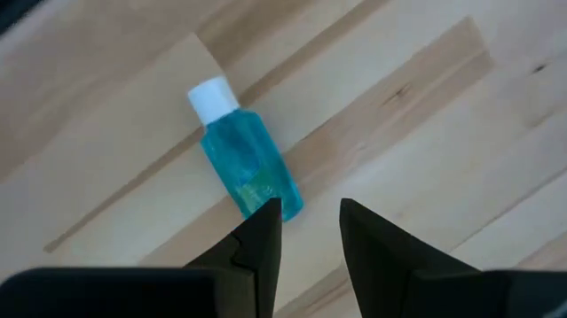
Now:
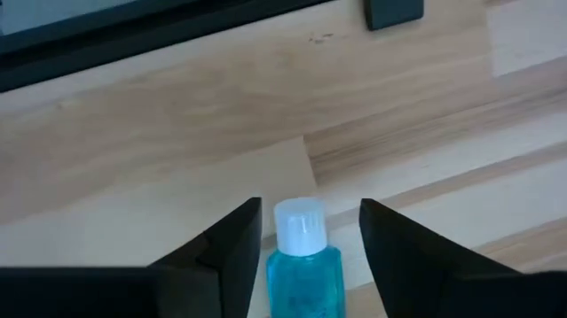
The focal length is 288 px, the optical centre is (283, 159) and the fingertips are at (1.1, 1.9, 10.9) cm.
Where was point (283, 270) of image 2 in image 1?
[214, 139]
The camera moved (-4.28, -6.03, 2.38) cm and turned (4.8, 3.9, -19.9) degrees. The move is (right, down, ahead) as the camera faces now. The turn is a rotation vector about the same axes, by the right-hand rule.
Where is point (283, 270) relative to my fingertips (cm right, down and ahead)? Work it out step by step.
Same point in image 1: (214, 139)
Lens distortion: small
With the camera's turn undone = (214, 139) rotated by (-4.8, -3.9, 19.9) degrees = (201, 137)
Parallax in y = 137 − 270 = -133 px
Pixels from centre = 137 − 159 = -22 px
Depth = (focal length × move down − pixels from centre × move ahead) ÷ parallax = (288 × (-6.03) − (-22) × 2.38) ÷ (-133) = (-1736.64 − (-52.36)) ÷ (-133) = -1684.28 ÷ (-133) = 12.7 cm
Right of the camera = (x − centre x) × depth ÷ focal length = (283 − 283) × 12.7 ÷ 288 = 0.0 cm
Down from the camera = (y − centre y) × depth ÷ focal length = (270 − 159) × 12.7 ÷ 288 = 4.9 cm
Offset = (right, down, depth) − fingertips = (0.0, 4.9, 12.7) − (1.1, 1.9, 10.9) = (-1.1, 3.0, 1.8) cm
Between the fingers? no
